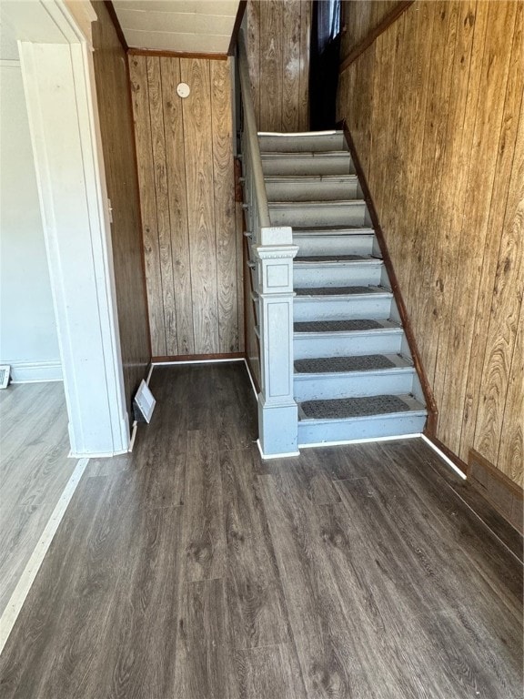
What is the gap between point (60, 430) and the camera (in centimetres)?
281

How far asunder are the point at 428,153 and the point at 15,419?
3.06 metres

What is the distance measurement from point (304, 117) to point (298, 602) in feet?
14.4

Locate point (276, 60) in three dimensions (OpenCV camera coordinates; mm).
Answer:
(137, -2816, 4305)

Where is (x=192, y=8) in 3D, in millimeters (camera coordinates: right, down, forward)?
(-413, -2020, 2617)

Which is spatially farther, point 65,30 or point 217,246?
point 217,246

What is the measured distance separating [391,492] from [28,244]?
10.4ft

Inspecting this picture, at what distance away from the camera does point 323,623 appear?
1.43 meters

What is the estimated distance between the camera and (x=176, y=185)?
370 cm

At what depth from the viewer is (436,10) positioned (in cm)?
229

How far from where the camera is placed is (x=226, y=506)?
6.65 feet

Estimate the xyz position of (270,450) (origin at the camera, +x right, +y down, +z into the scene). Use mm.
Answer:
(48, 553, 2428)

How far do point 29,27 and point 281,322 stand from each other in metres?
1.63

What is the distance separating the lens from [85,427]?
243cm

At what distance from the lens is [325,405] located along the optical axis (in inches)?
105

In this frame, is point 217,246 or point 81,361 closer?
point 81,361

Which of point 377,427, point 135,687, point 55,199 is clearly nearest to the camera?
point 135,687

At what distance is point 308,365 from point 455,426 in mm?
909

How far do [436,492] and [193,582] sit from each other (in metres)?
1.19

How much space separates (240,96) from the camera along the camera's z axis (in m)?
3.50

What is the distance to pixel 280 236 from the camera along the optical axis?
216 cm

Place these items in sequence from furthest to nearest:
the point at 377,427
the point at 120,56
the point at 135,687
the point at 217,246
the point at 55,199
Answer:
the point at 217,246 → the point at 120,56 → the point at 377,427 → the point at 55,199 → the point at 135,687

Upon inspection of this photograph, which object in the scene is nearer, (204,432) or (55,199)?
(55,199)
